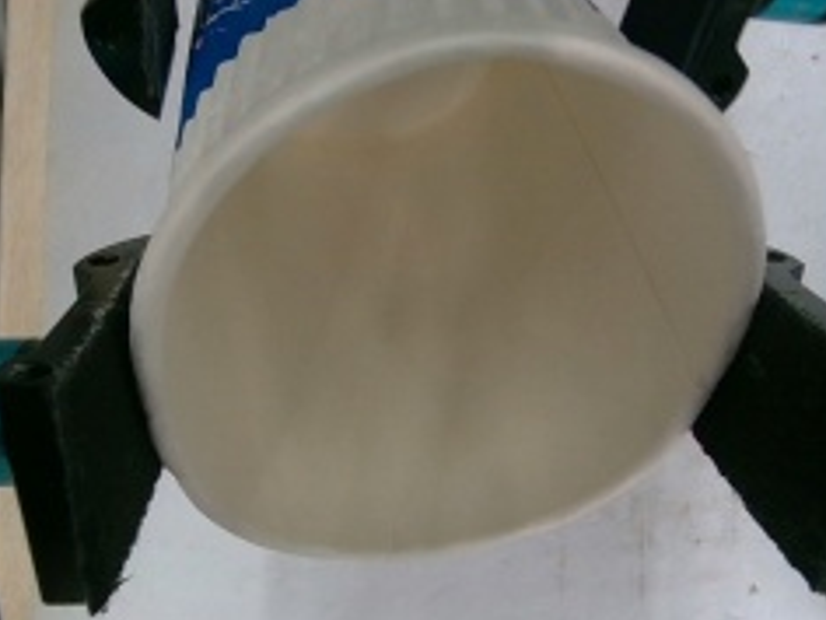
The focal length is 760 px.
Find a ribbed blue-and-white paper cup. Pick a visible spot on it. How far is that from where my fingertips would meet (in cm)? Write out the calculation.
Where the fingertips would meet: at (427, 368), depth ≈ 11.2 cm
Ribbed blue-and-white paper cup: at (446, 285), depth ≈ 11.7 cm
Forward = object depth − fingertip depth = 11.7 − 11.2 = 0.5 cm
Right of the fingertips ≈ 0.3 cm
Down from the fingertips ≈ -1.2 cm
Straight-line distance = √(forward² + right² + down²) = √(0.5² + 0.3² + (-1.2)²) = 1.3 cm
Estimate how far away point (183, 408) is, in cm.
8.4
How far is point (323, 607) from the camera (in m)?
0.20
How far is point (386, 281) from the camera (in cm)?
11.9
